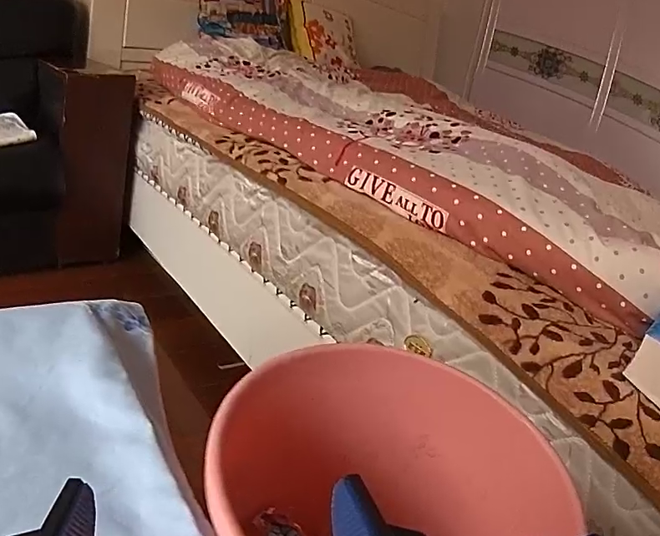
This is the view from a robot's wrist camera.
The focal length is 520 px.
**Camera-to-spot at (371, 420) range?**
about 36.2 cm

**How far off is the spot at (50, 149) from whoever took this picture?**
about 111.1 cm

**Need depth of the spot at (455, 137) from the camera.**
about 86.3 cm

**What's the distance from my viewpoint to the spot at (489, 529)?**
about 32.1 cm

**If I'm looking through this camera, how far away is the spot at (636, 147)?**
about 234.2 cm

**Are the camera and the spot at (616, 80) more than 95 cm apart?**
yes

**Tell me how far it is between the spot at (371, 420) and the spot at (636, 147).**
about 267.8 cm

